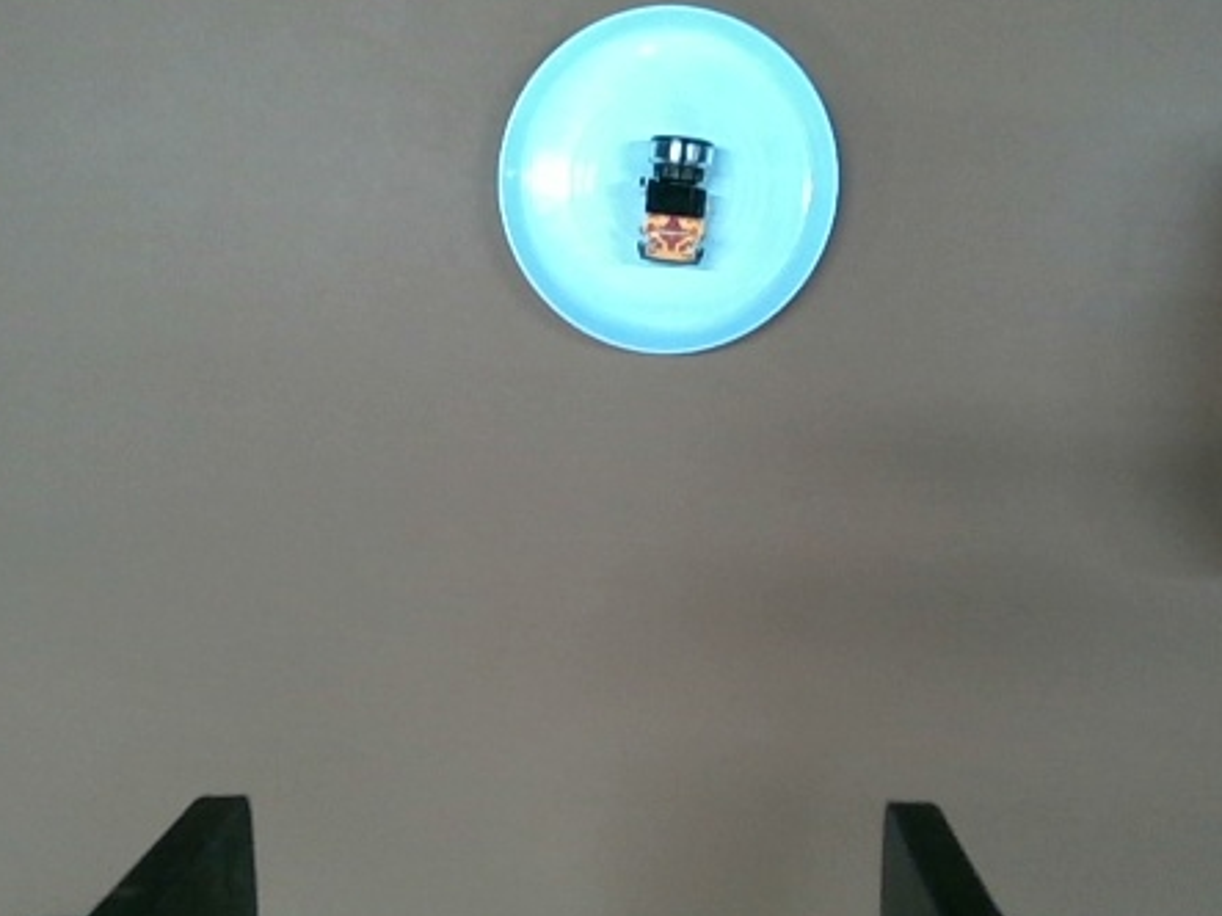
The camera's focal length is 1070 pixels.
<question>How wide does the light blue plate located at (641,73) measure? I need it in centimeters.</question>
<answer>18.4</answer>
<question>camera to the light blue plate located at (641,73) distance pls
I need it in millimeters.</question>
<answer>581</answer>
